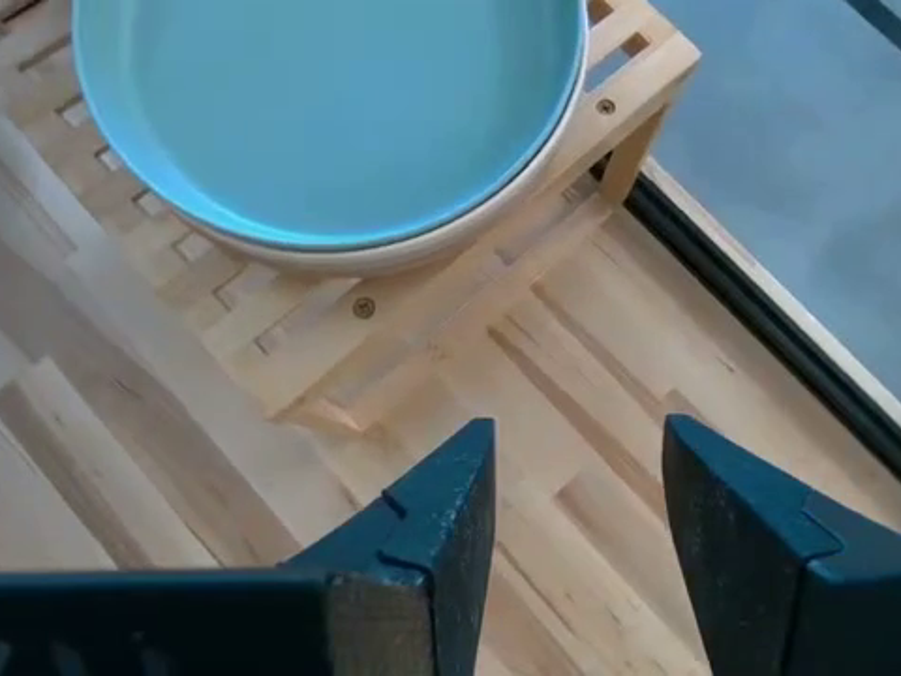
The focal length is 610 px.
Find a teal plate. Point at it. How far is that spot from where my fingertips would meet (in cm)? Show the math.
Where the fingertips would meet: at (584, 442), depth: about 10.9 cm
Teal plate: at (323, 121), depth: about 23.9 cm
Ahead = object depth - fingertip depth = 23.9 - 10.9 = 13.0 cm
Right of the fingertips: about -9.0 cm
Down from the fingertips: about -10.4 cm
Total distance = sqrt(ahead^2 + right^2 + down^2) = sqrt(13.0^2 + (-9.0)^2 + (-10.4)^2) = 18.9 cm
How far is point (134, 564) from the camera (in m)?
0.371
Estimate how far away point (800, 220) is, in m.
1.441
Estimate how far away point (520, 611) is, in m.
0.383
